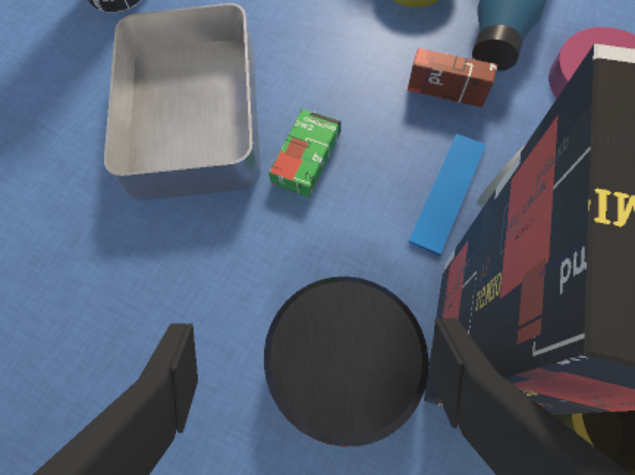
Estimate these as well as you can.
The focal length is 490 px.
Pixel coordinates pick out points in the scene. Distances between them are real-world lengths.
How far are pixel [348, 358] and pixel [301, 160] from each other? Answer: 0.13 meters
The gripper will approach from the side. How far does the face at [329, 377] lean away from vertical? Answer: 90 deg
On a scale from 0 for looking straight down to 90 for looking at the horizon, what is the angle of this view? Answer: 21 deg
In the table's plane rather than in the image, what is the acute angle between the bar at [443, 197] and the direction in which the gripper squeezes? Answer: 62 deg
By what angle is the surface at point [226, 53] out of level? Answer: 0 deg
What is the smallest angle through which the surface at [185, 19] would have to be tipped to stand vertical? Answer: 0 deg
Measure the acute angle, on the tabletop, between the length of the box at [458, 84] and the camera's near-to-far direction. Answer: 67 deg
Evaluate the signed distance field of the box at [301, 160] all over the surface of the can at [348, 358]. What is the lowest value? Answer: 0.06 meters
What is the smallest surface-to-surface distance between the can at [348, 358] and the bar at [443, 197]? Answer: 0.04 meters
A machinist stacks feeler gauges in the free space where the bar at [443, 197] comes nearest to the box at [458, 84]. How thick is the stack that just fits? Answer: 0.03 meters
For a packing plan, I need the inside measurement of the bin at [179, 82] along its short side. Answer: 0.09 meters
